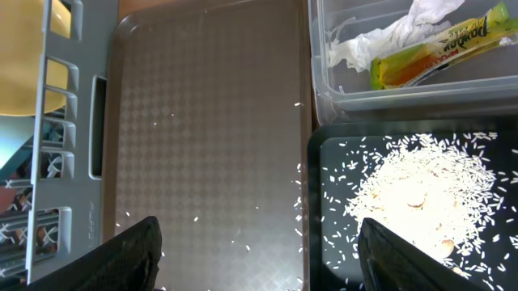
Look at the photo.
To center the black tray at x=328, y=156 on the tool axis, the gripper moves 7.9 cm to the right and 6.3 cm down.
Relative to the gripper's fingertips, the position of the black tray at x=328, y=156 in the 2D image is higher.
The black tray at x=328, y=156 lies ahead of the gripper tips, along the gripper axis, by 19.1 cm.
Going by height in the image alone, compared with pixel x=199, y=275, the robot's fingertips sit higher.
